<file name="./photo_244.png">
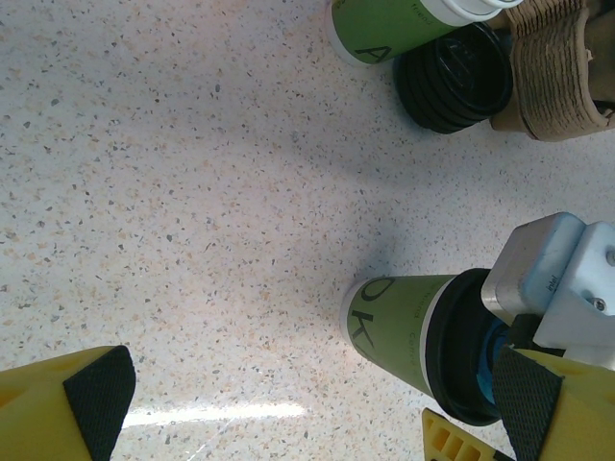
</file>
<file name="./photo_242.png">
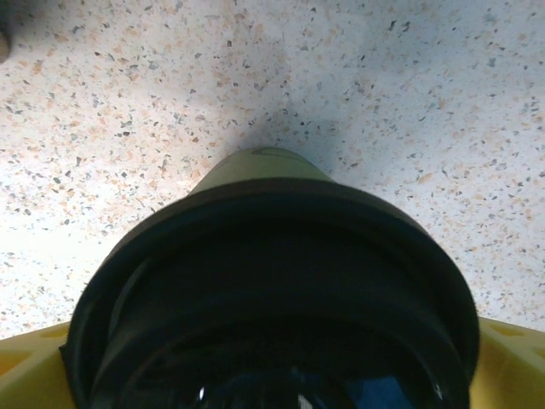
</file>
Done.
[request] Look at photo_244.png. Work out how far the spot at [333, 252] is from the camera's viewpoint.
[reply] approximately 29.4 cm
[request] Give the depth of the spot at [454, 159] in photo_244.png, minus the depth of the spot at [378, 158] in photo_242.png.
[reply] 19.9 cm
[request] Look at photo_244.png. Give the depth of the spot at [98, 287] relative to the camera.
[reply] approximately 21.3 cm
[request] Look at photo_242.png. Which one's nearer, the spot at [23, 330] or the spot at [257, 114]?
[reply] the spot at [257, 114]
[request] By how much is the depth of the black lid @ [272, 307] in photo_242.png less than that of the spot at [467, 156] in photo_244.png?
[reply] 32.9 cm
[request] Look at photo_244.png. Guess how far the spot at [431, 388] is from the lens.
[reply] approximately 20.3 cm
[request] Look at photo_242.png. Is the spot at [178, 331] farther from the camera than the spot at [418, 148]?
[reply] no
